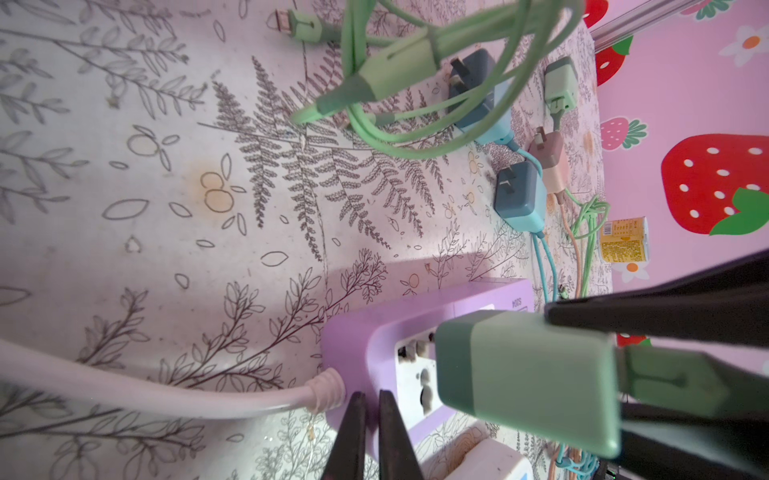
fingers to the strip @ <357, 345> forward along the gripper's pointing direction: 1.3 cm
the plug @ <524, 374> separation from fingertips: 5.1 cm
